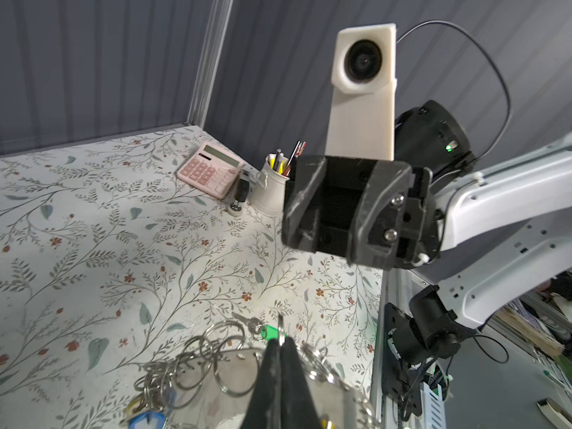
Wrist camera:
Prompt: Compute the depth of the spot at (456, 205) in camera coordinates. Answer in a sentence.
Response: In camera coordinates, the spot at (456, 205) has a depth of 26.6 centimetres.

Prompt: Estimate the depth separation of the spot at (1, 374) relative to the spot at (376, 82). Answer in a sentence.
Response: The depth of the spot at (1, 374) minus the depth of the spot at (376, 82) comes out to 8.0 centimetres.

Prompt: Is the spot at (87, 342) more distant from the camera than 60 centimetres? Answer yes or no.
Response: No.

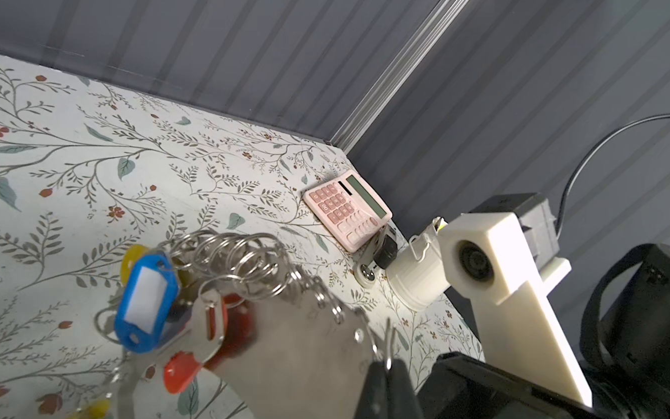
Prompt: Compute the depth of the spot at (603, 55) in camera coordinates. Answer in a sentence.
Response: In camera coordinates, the spot at (603, 55) has a depth of 52.0 centimetres.

Prompt: Estimate the depth separation of the spot at (256, 110) relative to the spot at (269, 206). Answer in a sentence.
Response: The depth of the spot at (256, 110) minus the depth of the spot at (269, 206) comes out to 15.8 centimetres.

Prompt: Is the spot at (458, 398) more distant from the camera than 6 centimetres? Answer yes or no.
Response: Yes.

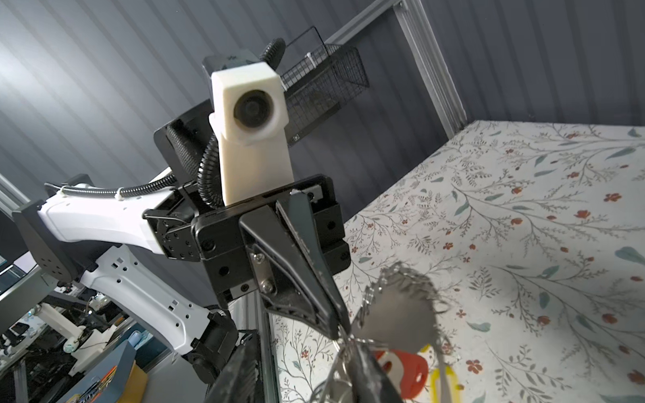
Prompt: Compute the depth of the spot at (613, 50) in camera coordinates. Answer in a sentence.
Response: In camera coordinates, the spot at (613, 50) has a depth of 45.7 centimetres.

Prompt: Estimate the depth separation of the spot at (388, 138) relative to the spot at (456, 304). Answer in a sentence.
Response: The depth of the spot at (388, 138) minus the depth of the spot at (456, 304) comes out to 40.6 centimetres.

Prompt: Is the spot at (607, 79) more distant from the camera than 100 centimetres? Answer yes or no.
Response: No.

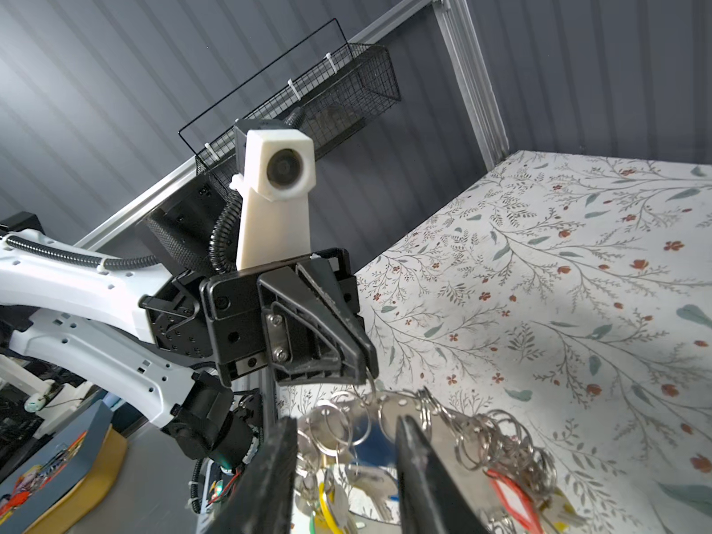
Prompt: Compute the depth of the spot at (180, 452) in camera coordinates. Answer in a sentence.
Response: In camera coordinates, the spot at (180, 452) has a depth of 57.5 centimetres.

Prompt: Is the spot at (265, 131) more distant from the camera than 10 centimetres? Answer yes or no.
Response: Yes.

